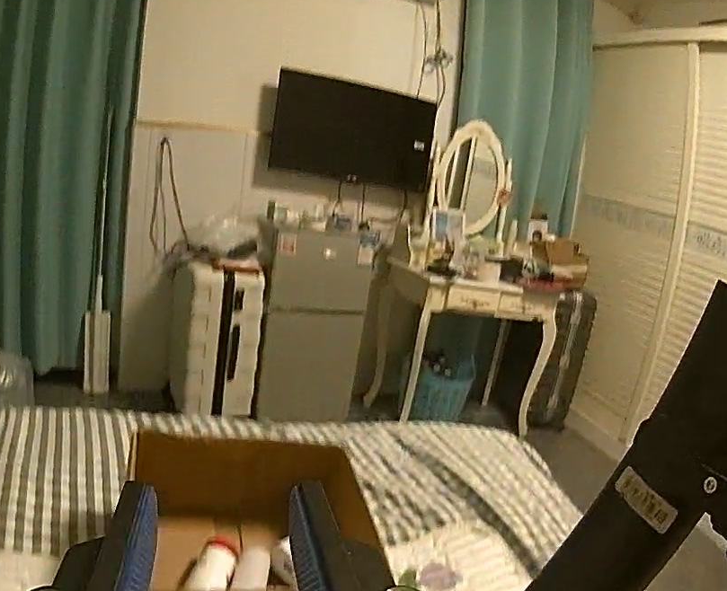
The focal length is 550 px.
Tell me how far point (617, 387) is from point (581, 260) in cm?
61.4

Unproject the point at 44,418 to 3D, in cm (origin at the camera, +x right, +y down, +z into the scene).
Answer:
(-39.2, 15.1, 59.3)

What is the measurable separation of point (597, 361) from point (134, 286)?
7.184ft

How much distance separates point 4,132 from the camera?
1.780 m

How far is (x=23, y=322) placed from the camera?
200.0 centimetres

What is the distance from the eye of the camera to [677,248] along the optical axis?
86.48 inches

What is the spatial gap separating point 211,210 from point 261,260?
39.4 centimetres

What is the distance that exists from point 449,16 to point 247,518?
8.173 ft

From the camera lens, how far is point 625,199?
2498 millimetres

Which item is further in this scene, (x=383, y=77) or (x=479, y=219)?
(x=479, y=219)

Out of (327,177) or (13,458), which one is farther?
(327,177)

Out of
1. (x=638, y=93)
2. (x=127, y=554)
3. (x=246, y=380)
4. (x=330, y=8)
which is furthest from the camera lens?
(x=638, y=93)

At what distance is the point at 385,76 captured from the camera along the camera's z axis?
91.31 inches

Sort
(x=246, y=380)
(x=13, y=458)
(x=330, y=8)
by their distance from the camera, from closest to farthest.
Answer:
(x=13, y=458) → (x=246, y=380) → (x=330, y=8)

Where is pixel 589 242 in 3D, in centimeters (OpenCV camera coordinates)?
(119.2, -29.5, 272.1)

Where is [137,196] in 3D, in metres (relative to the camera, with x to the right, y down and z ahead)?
(-0.884, -0.414, 2.058)

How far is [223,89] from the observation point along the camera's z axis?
2.085 meters

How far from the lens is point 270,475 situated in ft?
1.751

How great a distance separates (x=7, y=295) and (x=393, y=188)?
1.715 meters

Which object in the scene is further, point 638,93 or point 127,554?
point 638,93

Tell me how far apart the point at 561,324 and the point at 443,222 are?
28.04 inches

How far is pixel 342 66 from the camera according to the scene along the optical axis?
2.238m

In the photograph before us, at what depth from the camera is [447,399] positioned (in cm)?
226.6
